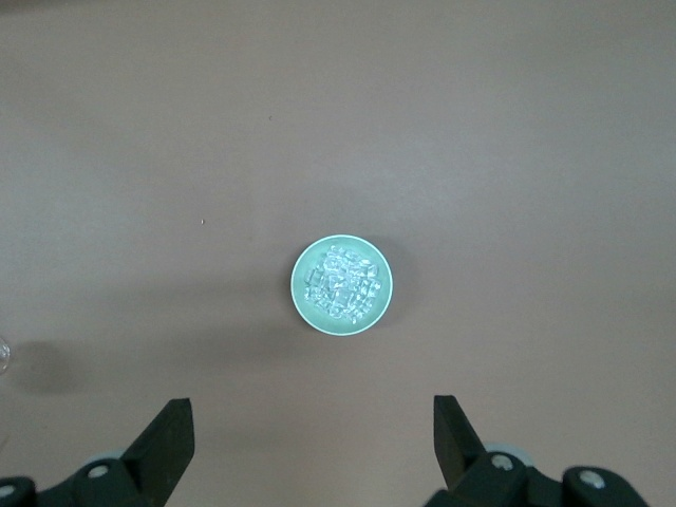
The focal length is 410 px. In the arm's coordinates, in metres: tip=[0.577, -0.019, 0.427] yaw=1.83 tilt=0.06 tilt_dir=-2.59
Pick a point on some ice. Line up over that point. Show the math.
Ice: pixel (340, 281)
Spot straight below the gripper: (335, 282)
Offset right in the picture: about 0.008 m
Offset up in the picture: about 0.001 m
Picture right, in the arm's axes = (cos(yaw), sin(yaw)) = (cos(1.83), sin(1.83)) = (-0.256, 0.967)
Picture up, in the arm's axes = (-sin(yaw), cos(yaw)) = (-0.967, -0.256)
Move = offset right * picture right + offset up * picture up = 0.008 * (-0.256, 0.967) + 0.001 * (-0.967, -0.256) = (-0.003, 0.007) m
New position = tip + move = (0.577, -0.019) + (-0.003, 0.007) = (0.574, -0.012) m
Distance to move = sqrt((-0.003)^2 + 0.007^2) = 0.008 m
Lined up already (within 0.02 m)? 0.008 < 0.02, so yes
